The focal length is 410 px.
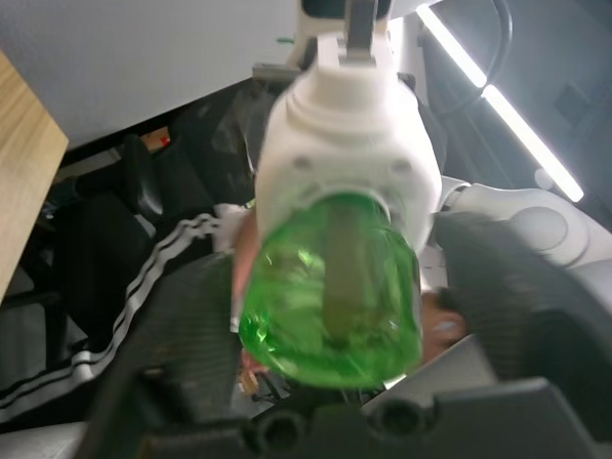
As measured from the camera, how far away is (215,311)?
0.290 feet

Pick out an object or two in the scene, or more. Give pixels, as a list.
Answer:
- green bottle [332,299]

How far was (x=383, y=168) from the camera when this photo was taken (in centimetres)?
9.7

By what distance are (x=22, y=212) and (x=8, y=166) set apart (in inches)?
1.70

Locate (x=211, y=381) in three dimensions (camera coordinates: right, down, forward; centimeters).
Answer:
(-1.9, 3.1, 8.3)

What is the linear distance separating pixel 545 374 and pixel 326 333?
4.2 centimetres

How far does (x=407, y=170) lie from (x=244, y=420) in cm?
6.5

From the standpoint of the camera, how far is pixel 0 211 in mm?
310

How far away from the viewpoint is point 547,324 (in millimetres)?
70

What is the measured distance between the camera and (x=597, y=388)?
6.3 cm

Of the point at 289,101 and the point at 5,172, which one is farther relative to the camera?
the point at 5,172

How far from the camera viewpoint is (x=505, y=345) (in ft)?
0.259

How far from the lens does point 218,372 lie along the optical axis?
0.278 ft

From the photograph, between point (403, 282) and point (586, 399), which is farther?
point (403, 282)

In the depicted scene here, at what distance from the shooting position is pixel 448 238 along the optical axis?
0.098 meters

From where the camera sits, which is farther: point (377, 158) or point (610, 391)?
point (377, 158)

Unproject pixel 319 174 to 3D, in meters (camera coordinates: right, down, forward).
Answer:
(0.003, -0.013, 0.099)

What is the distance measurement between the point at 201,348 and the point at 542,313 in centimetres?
6.4
